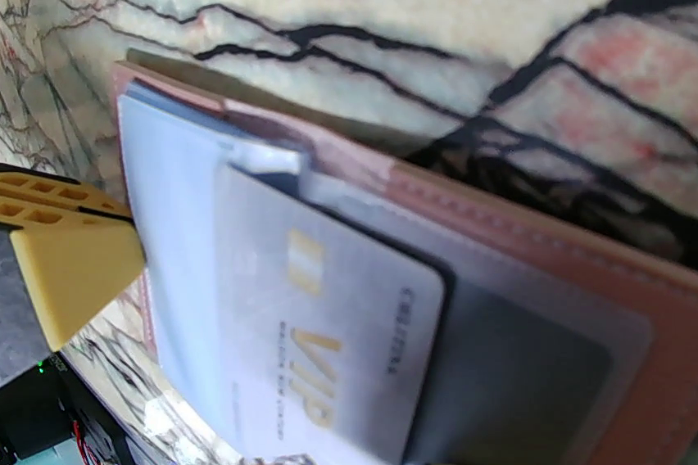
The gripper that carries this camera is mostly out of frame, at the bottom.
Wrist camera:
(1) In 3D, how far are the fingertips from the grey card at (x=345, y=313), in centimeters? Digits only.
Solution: 2.5
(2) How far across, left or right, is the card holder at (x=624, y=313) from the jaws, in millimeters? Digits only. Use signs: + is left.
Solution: -32
